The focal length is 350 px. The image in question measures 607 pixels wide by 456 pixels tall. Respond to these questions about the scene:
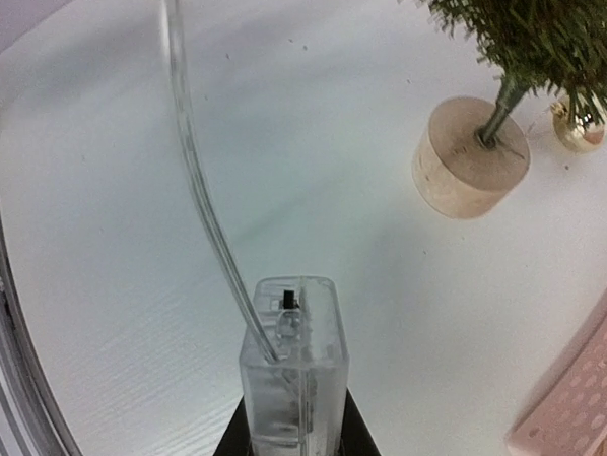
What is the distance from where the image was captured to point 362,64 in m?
0.29

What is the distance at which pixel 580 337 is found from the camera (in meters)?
0.20

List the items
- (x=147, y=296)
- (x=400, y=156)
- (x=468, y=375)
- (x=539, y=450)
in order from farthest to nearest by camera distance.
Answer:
(x=400, y=156)
(x=147, y=296)
(x=468, y=375)
(x=539, y=450)

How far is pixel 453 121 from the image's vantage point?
205 millimetres

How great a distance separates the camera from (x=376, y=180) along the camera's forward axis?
247 millimetres

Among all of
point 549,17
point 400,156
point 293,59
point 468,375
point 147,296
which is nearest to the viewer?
point 549,17

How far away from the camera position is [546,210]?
233mm

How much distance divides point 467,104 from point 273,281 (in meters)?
0.18

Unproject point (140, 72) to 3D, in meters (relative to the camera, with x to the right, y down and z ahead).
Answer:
(-0.162, -0.154, 0.298)

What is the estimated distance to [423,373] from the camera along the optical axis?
7.90 inches

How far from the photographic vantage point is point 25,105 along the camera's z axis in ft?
0.99

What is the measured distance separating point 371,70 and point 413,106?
0.168 ft

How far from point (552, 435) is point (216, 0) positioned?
48.8cm

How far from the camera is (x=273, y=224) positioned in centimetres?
23.8

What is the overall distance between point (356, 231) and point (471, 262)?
0.277 ft

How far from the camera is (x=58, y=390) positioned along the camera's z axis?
7.92 inches

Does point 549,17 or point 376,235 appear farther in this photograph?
point 376,235

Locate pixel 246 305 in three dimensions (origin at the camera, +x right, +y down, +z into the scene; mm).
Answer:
(-37, 50, 220)

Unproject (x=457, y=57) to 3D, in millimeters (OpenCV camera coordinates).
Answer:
(150, -165, 289)

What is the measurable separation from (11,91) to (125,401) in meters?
0.40

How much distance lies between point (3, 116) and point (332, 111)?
39.2 centimetres

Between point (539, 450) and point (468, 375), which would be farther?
point (468, 375)

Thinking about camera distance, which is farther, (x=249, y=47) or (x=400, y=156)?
(x=249, y=47)
